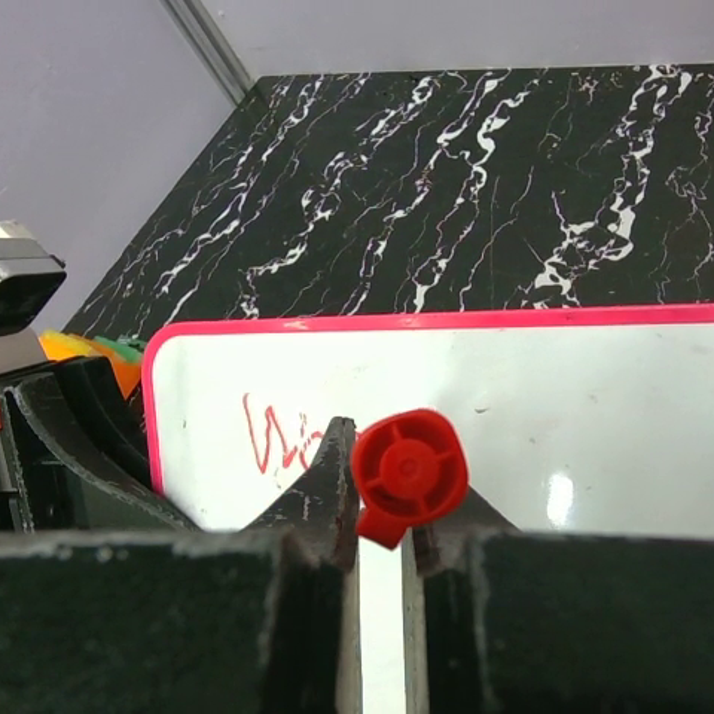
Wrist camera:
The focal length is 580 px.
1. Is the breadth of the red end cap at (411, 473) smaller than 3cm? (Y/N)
Y.
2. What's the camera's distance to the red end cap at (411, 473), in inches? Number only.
3.2
